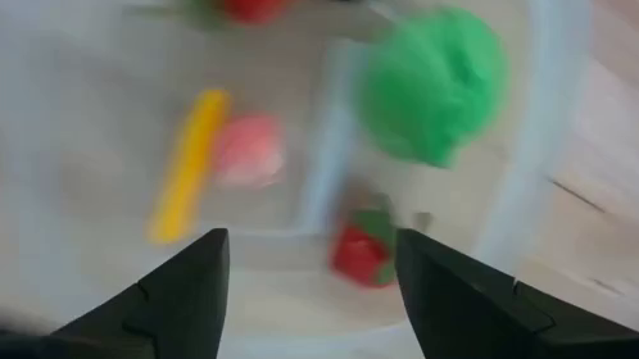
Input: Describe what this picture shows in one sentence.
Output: A blurry view past two dark gripper fingers shows a pale surface with a crumpled-looking green object, a yellow stick-like object, a pink object and some red and green objects.
Input: closer to camera: the spot at (100, 251) or the spot at (239, 318)?
Output: spot at (100, 251)
Input: Please tell me the depth of the green ball at (433, 85) as seen from the camera. (Unit: cm) Number only.
Output: 15.0
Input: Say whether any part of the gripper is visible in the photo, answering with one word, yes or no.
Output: Yes
Input: From this vantage point, how far off is the yellow stick at (187, 166)? (Unit: cm) Number only.
Output: 17.3
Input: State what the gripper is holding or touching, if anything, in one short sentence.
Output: The gripper doesn't appear to be holding anything.
Input: Can you tell how far the spot at (489, 239) is from the camera? (Unit: cm) Number only.
Output: 22.3
